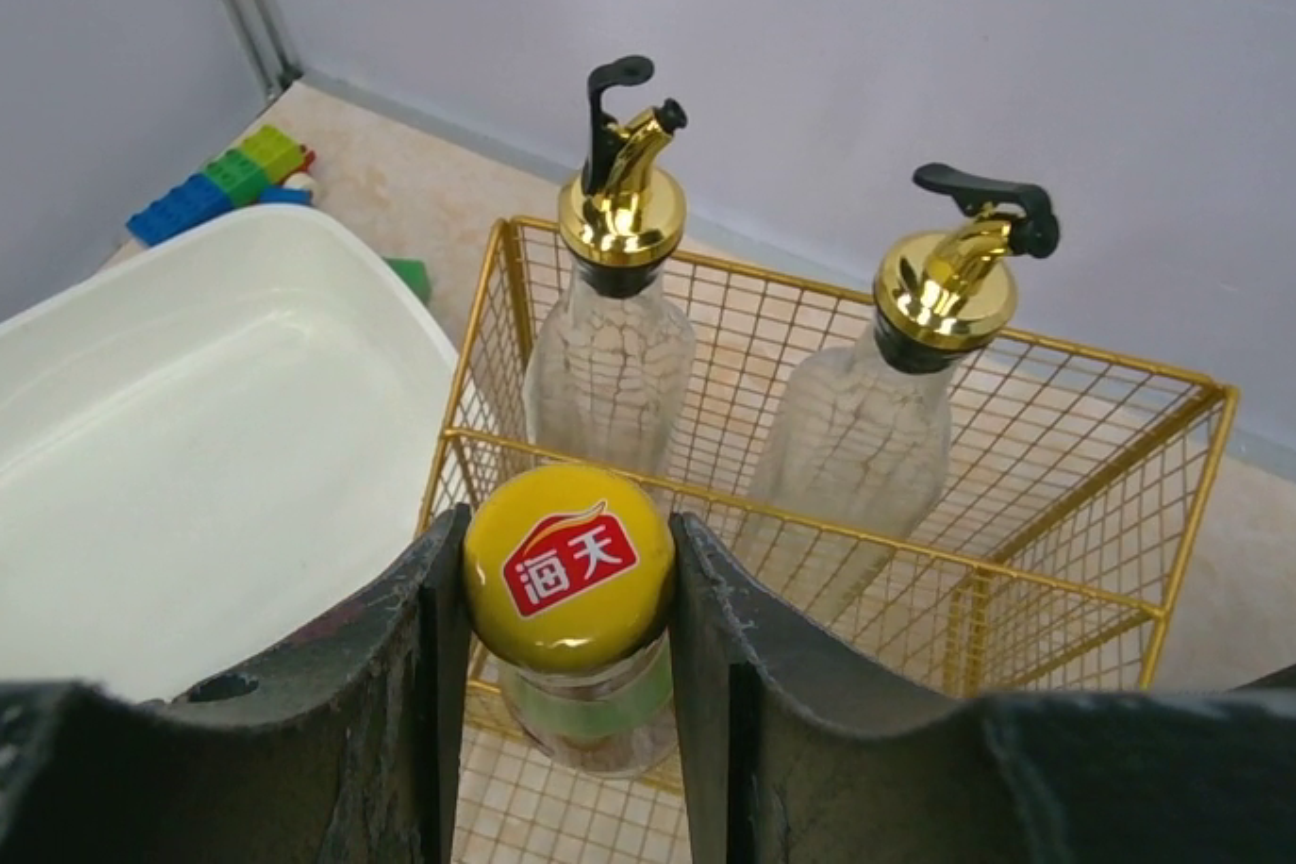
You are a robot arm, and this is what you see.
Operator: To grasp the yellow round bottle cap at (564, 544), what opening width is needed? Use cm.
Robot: Roughly 3.1 centimeters.
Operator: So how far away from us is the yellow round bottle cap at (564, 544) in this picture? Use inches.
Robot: Its depth is about 4.8 inches.
